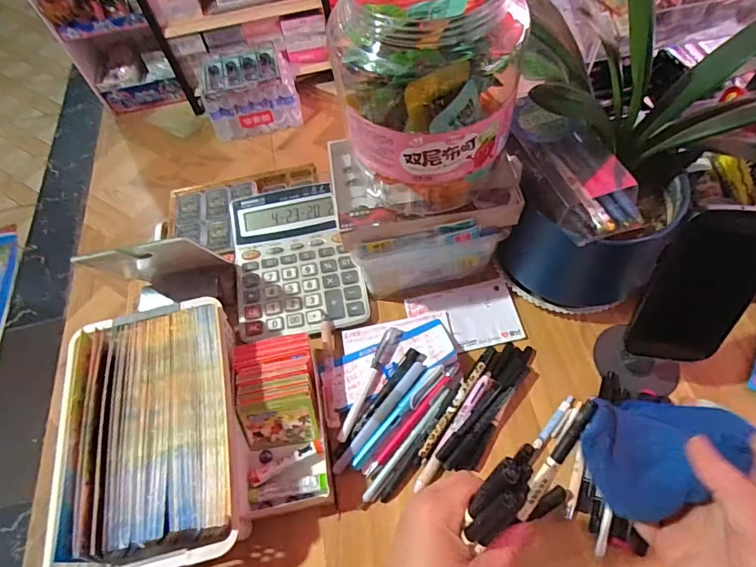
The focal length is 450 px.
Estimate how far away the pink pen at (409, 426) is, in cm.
47.8
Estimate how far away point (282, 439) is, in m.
0.445
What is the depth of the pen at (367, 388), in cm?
49.8
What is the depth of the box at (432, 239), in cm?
52.7
